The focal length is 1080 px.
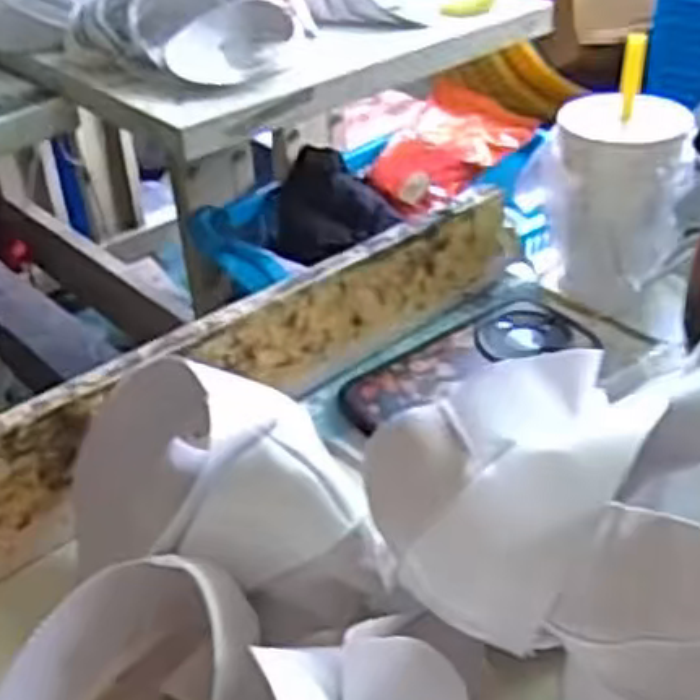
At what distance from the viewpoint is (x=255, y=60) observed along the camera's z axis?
3.902 feet

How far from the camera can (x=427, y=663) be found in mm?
417

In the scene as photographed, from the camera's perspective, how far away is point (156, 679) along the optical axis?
1.653 ft

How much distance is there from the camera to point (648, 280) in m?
0.742

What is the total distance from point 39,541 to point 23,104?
839 millimetres

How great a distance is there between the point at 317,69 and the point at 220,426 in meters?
0.767

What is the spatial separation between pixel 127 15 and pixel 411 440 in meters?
0.913

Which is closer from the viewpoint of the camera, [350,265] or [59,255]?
[350,265]

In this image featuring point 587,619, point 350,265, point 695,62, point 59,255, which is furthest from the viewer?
point 59,255

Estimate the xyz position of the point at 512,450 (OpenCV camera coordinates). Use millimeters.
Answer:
(62, 39, 412)

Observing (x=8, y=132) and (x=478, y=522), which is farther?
(x=8, y=132)

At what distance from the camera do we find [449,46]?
130.1 cm

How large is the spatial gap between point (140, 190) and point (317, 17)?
3.384 ft

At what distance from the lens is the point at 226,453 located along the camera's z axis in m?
0.483

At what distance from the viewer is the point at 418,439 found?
42.0 centimetres

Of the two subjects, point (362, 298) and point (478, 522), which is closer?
point (478, 522)

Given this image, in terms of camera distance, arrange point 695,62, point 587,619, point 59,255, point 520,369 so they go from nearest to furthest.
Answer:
point 587,619 < point 520,369 < point 695,62 < point 59,255

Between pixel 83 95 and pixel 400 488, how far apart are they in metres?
1.004

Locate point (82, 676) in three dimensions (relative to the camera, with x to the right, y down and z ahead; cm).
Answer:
(-12.1, 14.8, 48.1)

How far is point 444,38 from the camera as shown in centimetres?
129.8

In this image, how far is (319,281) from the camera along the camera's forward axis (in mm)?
666

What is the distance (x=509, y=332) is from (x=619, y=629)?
0.346m

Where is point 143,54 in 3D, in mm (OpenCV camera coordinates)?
(-223, -319, 1186)
